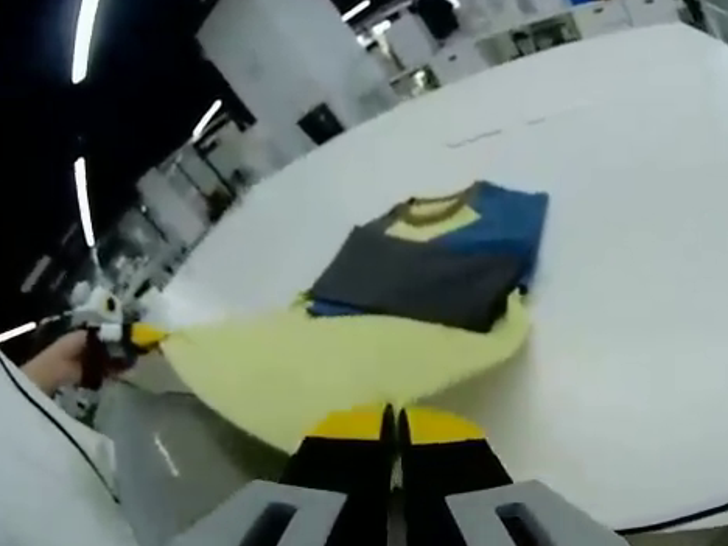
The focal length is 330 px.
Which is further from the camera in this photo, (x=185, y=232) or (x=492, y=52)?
(x=185, y=232)

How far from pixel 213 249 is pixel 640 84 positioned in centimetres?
157.9

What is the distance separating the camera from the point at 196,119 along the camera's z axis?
5.027m

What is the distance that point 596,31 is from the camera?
4.232 ft

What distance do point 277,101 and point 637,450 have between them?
3.606m

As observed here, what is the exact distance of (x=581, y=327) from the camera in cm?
21.0

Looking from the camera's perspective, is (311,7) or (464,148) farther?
(311,7)

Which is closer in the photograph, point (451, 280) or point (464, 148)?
point (451, 280)

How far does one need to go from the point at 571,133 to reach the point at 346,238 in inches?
16.36

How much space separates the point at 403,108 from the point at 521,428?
1.220 meters

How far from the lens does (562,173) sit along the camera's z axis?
1.126 ft

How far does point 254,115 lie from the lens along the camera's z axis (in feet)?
10.783

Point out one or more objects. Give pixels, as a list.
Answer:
- table (682, 229)
- yellow garment (355, 353)

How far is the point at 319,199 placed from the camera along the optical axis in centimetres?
85.8

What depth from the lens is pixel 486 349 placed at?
23.9 cm

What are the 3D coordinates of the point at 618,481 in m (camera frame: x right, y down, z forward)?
(0.144, 0.126, 0.120)

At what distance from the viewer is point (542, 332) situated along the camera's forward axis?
0.758ft

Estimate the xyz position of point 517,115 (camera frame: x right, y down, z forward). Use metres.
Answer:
(0.289, -0.302, 0.532)
